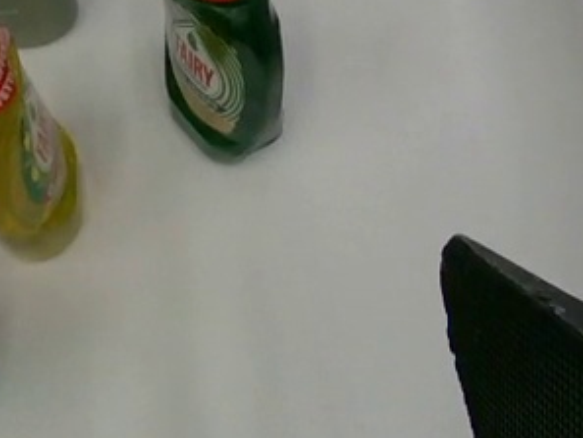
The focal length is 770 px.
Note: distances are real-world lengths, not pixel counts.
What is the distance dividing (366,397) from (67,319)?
17.6cm

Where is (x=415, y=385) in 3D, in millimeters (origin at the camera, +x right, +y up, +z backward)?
(68, -92, -451)

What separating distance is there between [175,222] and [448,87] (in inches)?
8.08

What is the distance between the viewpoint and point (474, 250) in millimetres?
136

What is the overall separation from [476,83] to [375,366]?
0.671 feet

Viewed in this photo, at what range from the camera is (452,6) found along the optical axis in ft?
1.794

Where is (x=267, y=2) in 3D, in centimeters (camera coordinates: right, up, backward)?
(-1.1, 10.4, -36.3)

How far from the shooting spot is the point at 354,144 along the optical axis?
0.502 m

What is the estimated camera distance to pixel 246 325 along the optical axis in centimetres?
45.4

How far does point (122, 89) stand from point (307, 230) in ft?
0.508

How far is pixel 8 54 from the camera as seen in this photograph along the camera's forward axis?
1.071 feet

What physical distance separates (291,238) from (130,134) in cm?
12.4

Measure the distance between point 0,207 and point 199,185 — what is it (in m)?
0.139

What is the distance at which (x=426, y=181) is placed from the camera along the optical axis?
49.6 centimetres

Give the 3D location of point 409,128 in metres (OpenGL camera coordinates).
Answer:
(0.076, 0.060, -0.509)

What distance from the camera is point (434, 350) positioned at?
0.459 m

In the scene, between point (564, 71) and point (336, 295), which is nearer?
point (336, 295)

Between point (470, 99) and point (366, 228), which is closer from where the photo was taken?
point (366, 228)

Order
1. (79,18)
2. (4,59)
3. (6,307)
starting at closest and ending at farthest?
1. (4,59)
2. (6,307)
3. (79,18)

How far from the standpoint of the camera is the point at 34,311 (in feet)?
1.461

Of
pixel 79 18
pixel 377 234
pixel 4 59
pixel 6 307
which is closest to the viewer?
pixel 4 59

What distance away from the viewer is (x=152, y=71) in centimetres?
50.8

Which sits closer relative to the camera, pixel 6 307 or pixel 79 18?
pixel 6 307
